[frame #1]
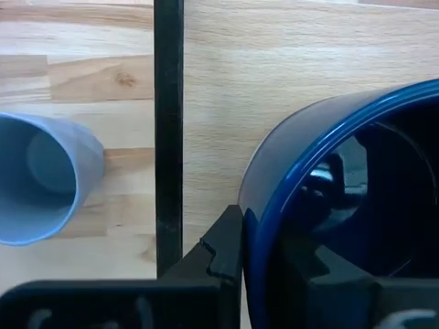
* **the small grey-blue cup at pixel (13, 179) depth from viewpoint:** 25 centimetres
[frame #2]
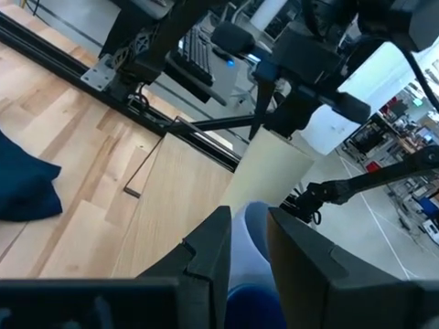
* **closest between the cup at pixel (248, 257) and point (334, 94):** the cup at pixel (248, 257)
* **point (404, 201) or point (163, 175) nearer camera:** point (163, 175)
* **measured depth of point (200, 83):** 103 centimetres
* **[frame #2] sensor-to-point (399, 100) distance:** 487 centimetres
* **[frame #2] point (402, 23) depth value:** 23 centimetres
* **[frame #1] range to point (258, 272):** 8 centimetres
